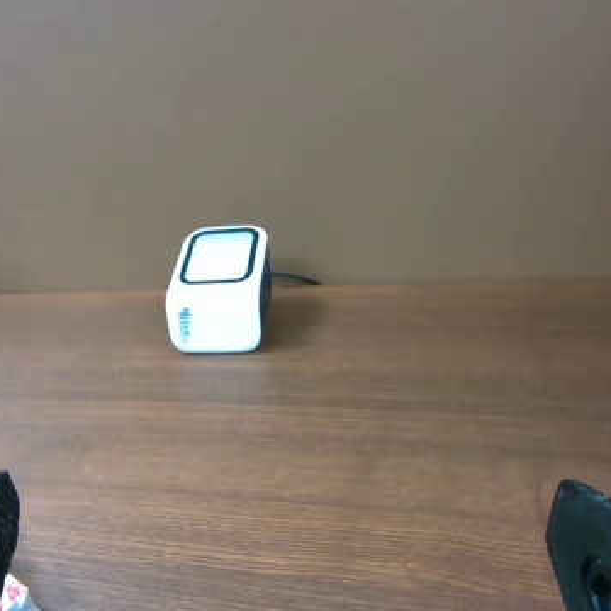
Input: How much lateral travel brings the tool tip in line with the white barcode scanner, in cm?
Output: left 6
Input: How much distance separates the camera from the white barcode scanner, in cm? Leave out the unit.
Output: 51
